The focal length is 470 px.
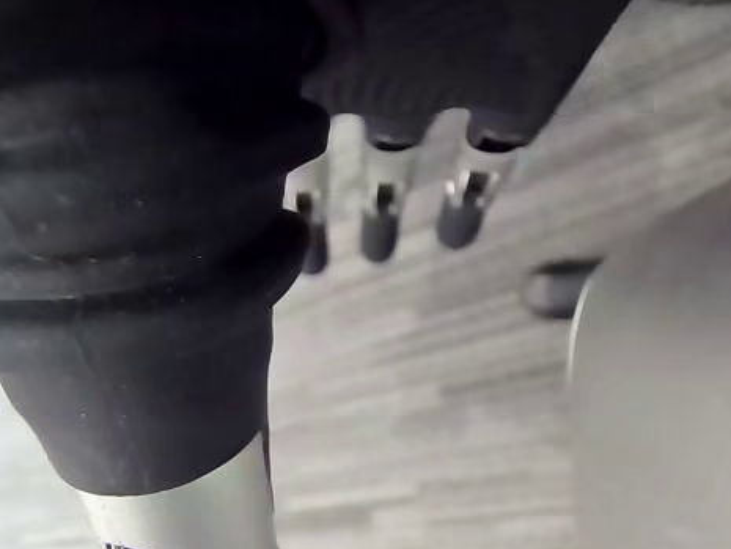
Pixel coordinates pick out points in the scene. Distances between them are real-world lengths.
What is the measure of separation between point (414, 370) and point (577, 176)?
0.998 feet

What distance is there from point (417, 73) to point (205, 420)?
7.1 centimetres

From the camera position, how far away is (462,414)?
1.952 feet

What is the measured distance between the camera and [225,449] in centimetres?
12.2

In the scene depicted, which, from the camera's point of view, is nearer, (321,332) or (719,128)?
(719,128)

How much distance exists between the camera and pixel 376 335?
648 mm

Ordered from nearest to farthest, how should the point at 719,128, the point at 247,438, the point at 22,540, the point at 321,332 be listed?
the point at 247,438 < the point at 719,128 < the point at 321,332 < the point at 22,540

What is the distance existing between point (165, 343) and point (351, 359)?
23.95 inches

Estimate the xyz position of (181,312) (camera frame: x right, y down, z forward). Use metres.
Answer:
(-0.024, 0.005, 0.060)

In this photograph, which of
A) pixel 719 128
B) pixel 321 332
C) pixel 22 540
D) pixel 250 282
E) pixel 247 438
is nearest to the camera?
pixel 250 282

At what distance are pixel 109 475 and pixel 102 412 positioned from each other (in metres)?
0.017

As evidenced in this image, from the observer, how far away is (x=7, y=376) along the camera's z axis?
58 millimetres

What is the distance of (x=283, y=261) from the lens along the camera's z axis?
6.7 centimetres

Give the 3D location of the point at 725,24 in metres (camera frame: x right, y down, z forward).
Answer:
(0.379, -0.263, 0.538)

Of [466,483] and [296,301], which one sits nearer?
[466,483]

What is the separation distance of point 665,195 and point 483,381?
0.936ft

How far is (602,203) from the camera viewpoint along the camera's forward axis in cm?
56.4

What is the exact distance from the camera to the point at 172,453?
8.1cm

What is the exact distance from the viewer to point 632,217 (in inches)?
21.65

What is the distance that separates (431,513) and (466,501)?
5.0 centimetres

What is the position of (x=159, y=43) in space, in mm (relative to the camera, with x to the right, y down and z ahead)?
(-20, -22, 45)

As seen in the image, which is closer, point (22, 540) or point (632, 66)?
point (632, 66)

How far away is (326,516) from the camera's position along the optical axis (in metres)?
0.656
